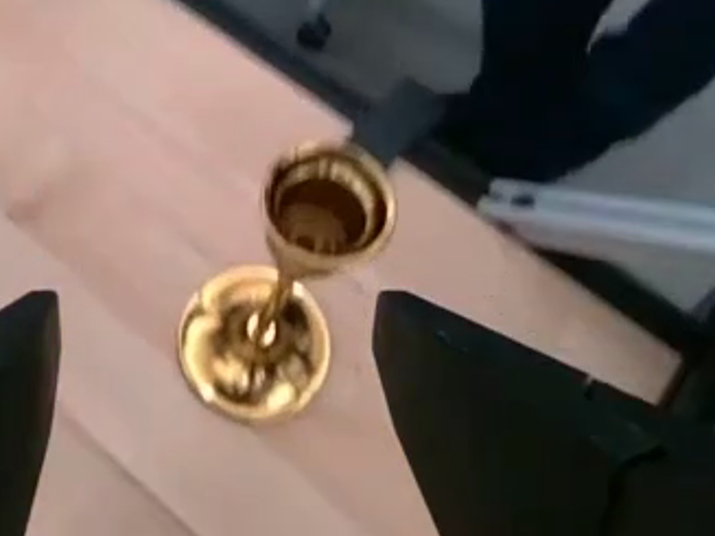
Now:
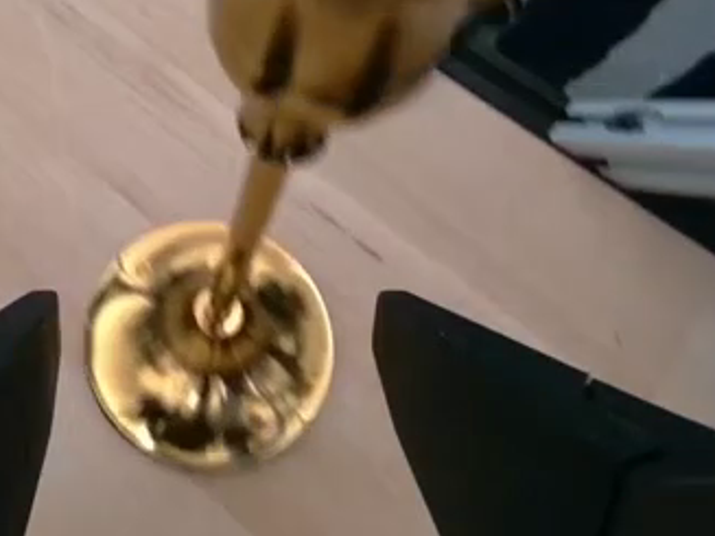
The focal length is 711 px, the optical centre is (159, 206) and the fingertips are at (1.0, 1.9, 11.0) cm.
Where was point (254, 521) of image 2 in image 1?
[287, 454]
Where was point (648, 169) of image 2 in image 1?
[541, 234]
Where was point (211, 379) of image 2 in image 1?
[255, 368]
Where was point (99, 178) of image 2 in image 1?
[183, 241]
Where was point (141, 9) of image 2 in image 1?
[209, 125]
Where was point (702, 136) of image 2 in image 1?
[570, 215]
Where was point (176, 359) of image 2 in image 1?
[234, 355]
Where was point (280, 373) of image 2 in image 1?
[298, 362]
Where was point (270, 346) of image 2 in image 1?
[291, 347]
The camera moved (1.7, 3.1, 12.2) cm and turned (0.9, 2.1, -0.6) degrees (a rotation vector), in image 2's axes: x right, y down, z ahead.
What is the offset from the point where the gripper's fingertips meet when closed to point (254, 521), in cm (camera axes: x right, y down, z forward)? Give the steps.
In image 1: (287, 454)
Lens distortion: small
Without the rotation = (287, 454) rotated by (-0.9, -2.1, 0.6) degrees = (258, 466)
Parallax in y = 466 - 521 = -55 px
Pixels from centre = 466 - 206 = 260 px
Depth = (focal length × move down - pixels from centre × move ahead) / parallax = (711 × 3.1 - 260 × 12.2) / (-55) = (2204.1 - 3172) / (-55) = -967.9 / (-55) = 17.6 cm
Right of the camera = (x - centre x) × depth / focal length = (254 - 159) × 17.6 / 711 = 2.4 cm
Down from the camera = (y - centre y) × depth / focal length = (521 - 206) × 17.6 / 711 = 7.8 cm
Offset = (right, down, depth) - fingertips = (2.4, 7.8, 17.6) - (1.0, 1.9, 11.0) = (1.4, 5.9, 6.6) cm
Between the fingers? no
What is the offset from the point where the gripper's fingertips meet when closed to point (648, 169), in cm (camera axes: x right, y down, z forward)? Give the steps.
In image 1: (541, 234)
Lens distortion: small
Without the rotation = (541, 234) rotated by (-0.9, -2.1, 0.6) degrees = (508, 248)
Parallax in x = 508 - 648 = -140 px
Pixels from centre = 508 - 159 = 349 px
Depth = (focal length × move right - pixels from centre × move ahead) / parallax = (711 × 1.7 - 349 × 12.2) / (-140) = (1208.7 - 4257.8) / (-140) = -3049.1 / (-140) = 21.8 cm
Right of the camera ≈ 15.2 cm
Down from the camera ≈ -1.1 cm
Offset = (right, down, depth) - fingertips = (15.2, -1.1, 21.8) - (1.0, 1.9, 11.0) = (14.2, -3.0, 10.8) cm
Between the fingers? no
